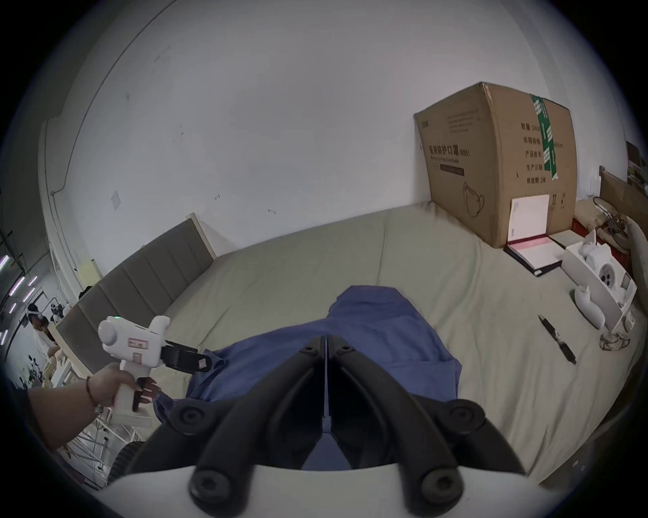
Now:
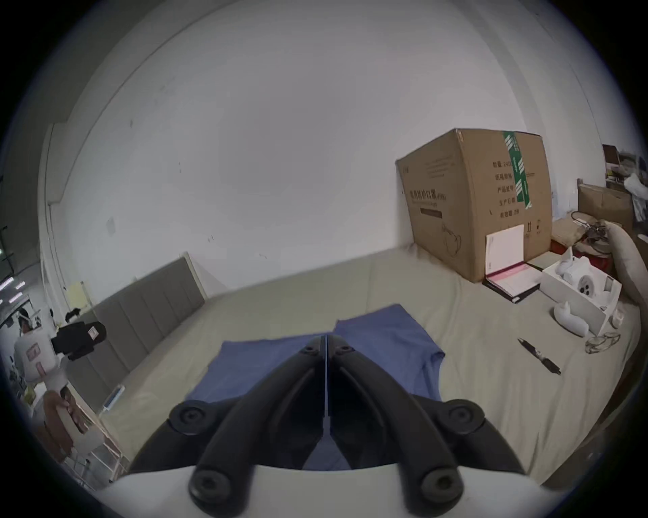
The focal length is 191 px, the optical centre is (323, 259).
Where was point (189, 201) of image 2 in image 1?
[193, 161]
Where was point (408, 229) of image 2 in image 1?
[426, 187]
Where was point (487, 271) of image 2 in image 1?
[509, 238]
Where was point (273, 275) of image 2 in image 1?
[282, 231]
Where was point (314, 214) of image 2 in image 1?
[325, 167]
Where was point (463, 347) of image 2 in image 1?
[482, 317]
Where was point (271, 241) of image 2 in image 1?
[280, 196]
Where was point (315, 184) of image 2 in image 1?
[326, 135]
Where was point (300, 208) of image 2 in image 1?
[310, 161]
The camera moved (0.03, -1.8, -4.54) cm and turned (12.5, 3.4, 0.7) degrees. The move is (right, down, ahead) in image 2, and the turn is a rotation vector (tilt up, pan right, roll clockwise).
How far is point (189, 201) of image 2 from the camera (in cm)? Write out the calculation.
Match in image 1: (193, 161)
Lens distortion: too large to triangulate
Estimated depth: about 107.3 cm
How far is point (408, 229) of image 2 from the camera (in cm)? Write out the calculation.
Match in image 1: (426, 187)
Lens distortion: too large to triangulate
Estimated depth: about 107.4 cm
